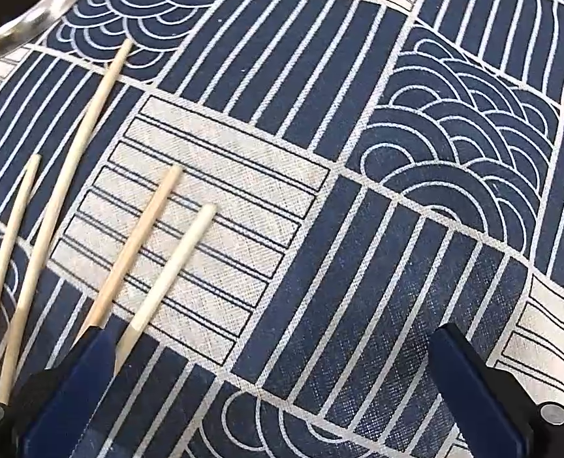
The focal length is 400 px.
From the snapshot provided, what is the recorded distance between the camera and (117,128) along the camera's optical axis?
0.448ft

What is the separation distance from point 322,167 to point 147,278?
0.067m

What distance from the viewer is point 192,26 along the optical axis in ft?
0.480

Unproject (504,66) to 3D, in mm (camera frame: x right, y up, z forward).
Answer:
(93, 67, 139)

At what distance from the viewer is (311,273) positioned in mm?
123

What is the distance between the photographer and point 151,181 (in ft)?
0.430

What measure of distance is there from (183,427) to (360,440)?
55mm

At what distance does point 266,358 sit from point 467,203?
0.271 ft

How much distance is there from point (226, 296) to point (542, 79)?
0.155m

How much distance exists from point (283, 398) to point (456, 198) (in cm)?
8.5

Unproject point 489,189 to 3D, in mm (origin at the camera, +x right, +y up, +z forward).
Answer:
(72, 13, 127)

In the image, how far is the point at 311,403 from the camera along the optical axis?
11.3 cm

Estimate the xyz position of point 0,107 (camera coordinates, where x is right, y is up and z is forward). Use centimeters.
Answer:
(-12.5, 5.4, 14.2)

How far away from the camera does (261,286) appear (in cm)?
12.2

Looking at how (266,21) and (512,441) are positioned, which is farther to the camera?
(266,21)

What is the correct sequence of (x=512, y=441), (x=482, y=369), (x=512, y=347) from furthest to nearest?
(x=512, y=347) > (x=482, y=369) > (x=512, y=441)

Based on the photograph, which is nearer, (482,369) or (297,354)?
(482,369)

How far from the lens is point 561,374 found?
111 mm

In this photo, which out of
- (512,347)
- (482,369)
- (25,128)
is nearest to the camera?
(482,369)

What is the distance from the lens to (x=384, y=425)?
11.1cm

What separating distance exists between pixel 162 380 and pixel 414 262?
3.44 inches

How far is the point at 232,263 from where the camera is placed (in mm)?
124
